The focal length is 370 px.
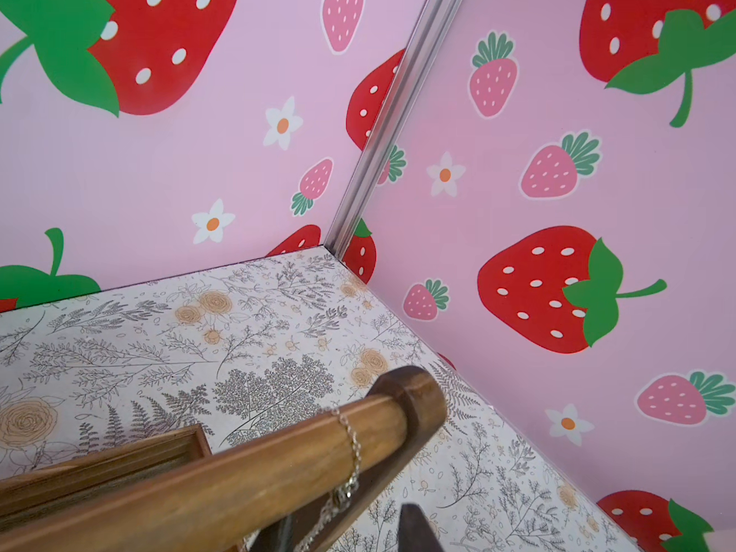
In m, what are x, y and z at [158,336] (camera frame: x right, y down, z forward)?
(-0.212, 0.058, 0.365)

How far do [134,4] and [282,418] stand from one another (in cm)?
34.6

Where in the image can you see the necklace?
(345, 492)

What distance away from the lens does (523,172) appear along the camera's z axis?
525 mm

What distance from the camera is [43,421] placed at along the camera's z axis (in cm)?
26.8

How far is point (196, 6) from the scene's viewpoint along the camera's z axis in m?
0.329

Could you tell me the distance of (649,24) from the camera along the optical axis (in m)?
0.431

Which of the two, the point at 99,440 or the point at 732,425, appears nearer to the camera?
the point at 99,440

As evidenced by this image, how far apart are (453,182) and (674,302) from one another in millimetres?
313

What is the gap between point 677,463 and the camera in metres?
0.485

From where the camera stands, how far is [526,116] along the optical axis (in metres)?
0.511

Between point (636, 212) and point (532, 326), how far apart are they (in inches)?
7.30

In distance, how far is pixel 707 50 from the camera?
1.345ft

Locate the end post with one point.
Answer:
(417, 398)

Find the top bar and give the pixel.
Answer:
(181, 507)

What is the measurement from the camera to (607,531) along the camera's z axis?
1.448 ft

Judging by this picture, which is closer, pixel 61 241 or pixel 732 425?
pixel 61 241

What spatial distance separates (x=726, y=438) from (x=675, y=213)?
0.264 meters

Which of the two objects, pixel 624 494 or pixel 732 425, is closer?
pixel 732 425

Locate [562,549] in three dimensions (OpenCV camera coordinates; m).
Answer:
(0.213, 0.282, 0.396)
